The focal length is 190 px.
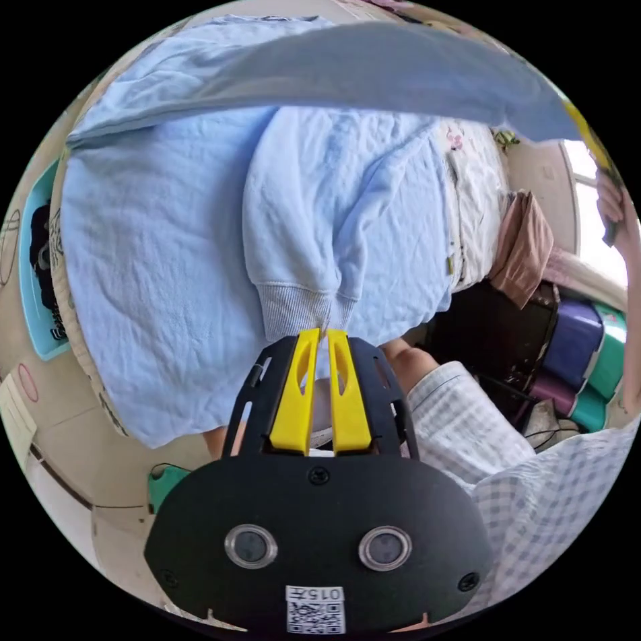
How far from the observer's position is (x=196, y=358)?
174mm

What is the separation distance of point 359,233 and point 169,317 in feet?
0.740

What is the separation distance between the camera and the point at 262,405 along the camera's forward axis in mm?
72

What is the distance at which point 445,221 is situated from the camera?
32.5cm

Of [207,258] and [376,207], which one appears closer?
[207,258]

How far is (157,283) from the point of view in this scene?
5.42 inches

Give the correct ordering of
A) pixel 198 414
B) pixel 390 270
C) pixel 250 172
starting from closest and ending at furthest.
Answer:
1. pixel 250 172
2. pixel 198 414
3. pixel 390 270

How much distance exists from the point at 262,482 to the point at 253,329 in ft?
0.561

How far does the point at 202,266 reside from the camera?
0.513 ft

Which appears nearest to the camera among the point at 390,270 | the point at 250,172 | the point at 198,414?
the point at 250,172

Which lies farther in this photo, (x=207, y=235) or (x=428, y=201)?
(x=428, y=201)

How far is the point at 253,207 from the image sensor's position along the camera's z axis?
144 millimetres

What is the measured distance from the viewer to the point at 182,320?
0.519ft

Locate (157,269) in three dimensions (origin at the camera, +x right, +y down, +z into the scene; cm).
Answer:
(-15.2, -4.9, 13.5)

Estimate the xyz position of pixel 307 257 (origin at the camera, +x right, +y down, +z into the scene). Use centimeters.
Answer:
(-1.3, -6.1, 17.8)

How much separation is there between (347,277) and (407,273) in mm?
144

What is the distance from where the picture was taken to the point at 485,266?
483 mm

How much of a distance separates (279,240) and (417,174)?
0.296 m

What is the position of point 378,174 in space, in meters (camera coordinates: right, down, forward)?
(0.081, -0.206, 0.214)

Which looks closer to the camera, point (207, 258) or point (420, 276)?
point (207, 258)

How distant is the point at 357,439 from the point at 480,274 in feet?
2.294

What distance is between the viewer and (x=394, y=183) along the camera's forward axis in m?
0.222
